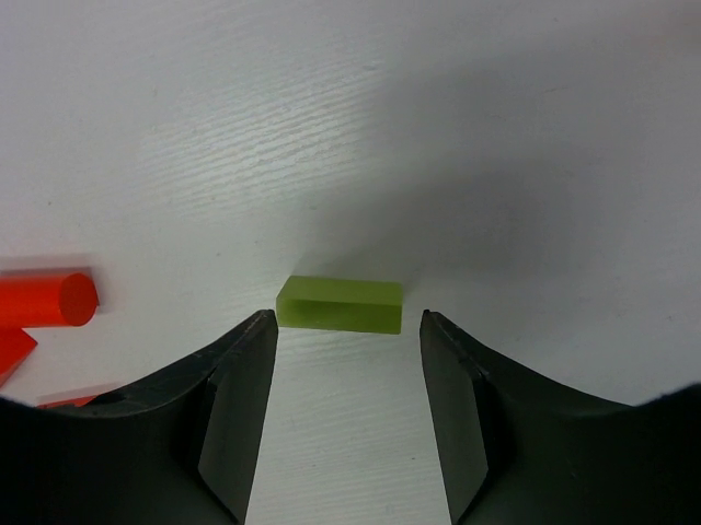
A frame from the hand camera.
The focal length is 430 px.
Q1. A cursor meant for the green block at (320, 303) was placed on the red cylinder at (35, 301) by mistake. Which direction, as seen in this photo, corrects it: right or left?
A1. Right.

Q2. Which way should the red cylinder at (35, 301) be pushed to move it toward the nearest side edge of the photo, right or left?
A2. Left.

